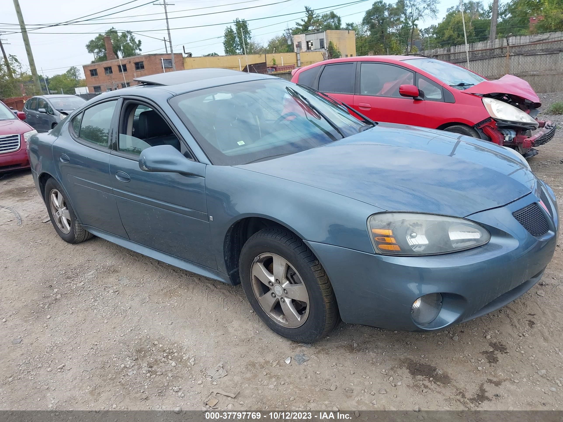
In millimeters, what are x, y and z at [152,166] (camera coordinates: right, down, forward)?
(-839, -288, 2779)

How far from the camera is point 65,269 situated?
4102 mm

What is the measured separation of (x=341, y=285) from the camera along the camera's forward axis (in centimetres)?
225

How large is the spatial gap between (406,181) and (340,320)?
90cm

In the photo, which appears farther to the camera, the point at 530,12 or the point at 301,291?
the point at 530,12

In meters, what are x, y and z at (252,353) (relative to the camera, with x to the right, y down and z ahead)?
(-0.18, 0.88, 2.64)

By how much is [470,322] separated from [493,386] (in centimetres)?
56

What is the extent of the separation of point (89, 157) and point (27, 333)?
1.50 metres

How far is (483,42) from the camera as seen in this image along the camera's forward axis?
2167 centimetres

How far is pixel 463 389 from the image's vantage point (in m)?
2.19

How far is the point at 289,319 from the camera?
2.64 metres

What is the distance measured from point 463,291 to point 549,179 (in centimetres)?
397

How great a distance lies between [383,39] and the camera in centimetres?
5206

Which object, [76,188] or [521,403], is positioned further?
[76,188]

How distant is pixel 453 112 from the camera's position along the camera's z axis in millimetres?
5512

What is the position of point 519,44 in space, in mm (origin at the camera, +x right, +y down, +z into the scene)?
(8436, -5899, 15172)

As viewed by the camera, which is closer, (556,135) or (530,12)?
(556,135)

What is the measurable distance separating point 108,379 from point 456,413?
1.94 meters

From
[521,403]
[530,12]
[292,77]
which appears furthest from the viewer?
[530,12]

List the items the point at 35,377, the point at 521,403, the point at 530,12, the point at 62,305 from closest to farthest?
1. the point at 521,403
2. the point at 35,377
3. the point at 62,305
4. the point at 530,12

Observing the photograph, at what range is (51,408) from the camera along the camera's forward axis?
2.38 metres

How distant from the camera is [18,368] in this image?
2.74 metres

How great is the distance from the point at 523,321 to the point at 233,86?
2.66m
